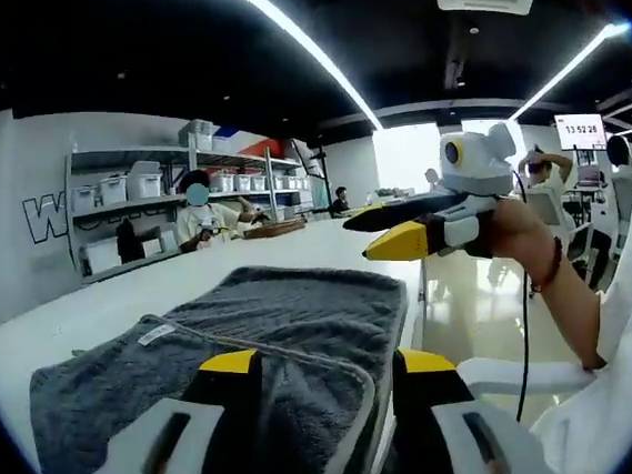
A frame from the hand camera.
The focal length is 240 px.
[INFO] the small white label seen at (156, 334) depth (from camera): 0.22 meters
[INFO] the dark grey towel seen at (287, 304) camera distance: 0.30 meters
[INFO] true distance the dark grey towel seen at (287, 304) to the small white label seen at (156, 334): 0.18 meters
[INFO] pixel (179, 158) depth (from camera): 2.50 meters
